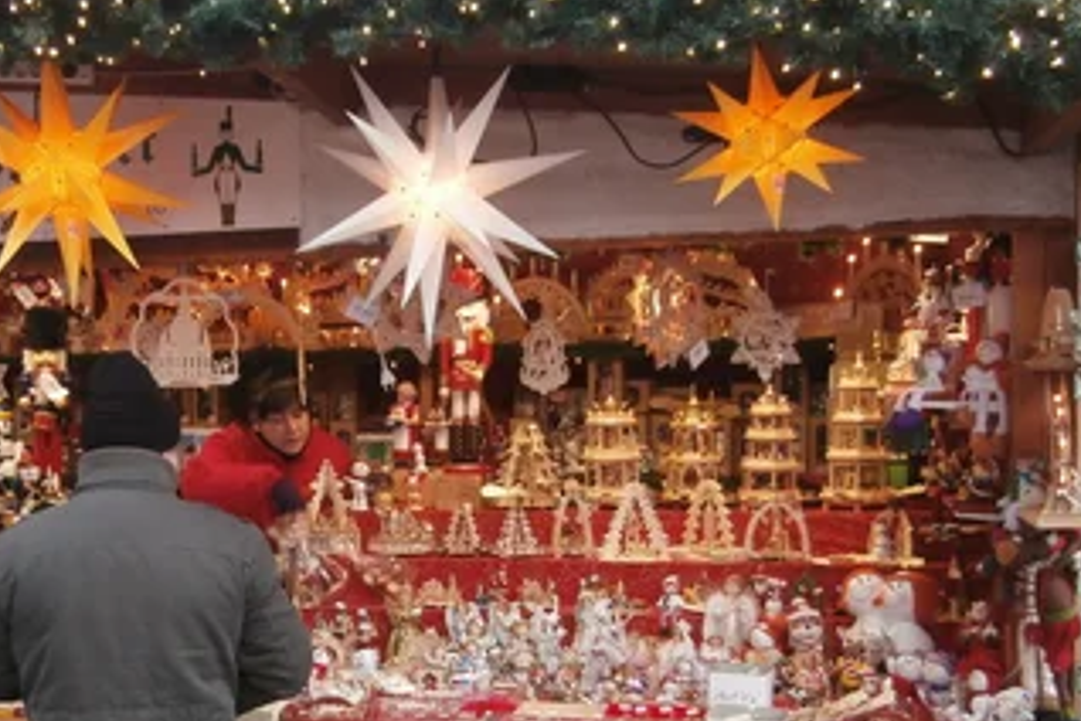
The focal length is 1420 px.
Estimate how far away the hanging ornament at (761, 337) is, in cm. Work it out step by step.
Edges: (763, 292), (763, 381)
Real span ≈ 33.2 cm
Span in pixels = 381 − 292 = 89 px
Distance = focal length × real span ÷ span in pixels = 1420 × 33.2 ÷ 89 = 529.7 cm
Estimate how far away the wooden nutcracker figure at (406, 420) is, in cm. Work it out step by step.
Edges: (402, 380), (411, 471)
Real span ≈ 39.8 cm
Span in pixels = √((411 − 402)² + (471 − 380)²) = 91 px
Distance = focal length × real span ÷ span in pixels = 1420 × 39.8 ÷ 91 = 621.1 cm
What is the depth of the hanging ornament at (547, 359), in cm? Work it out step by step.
Edges: (544, 314), (544, 396)
Real span ≈ 31.9 cm
Span in pixels = 396 − 314 = 82 px
Distance = focal length × real span ÷ span in pixels = 1420 × 31.9 ÷ 82 = 552.4 cm
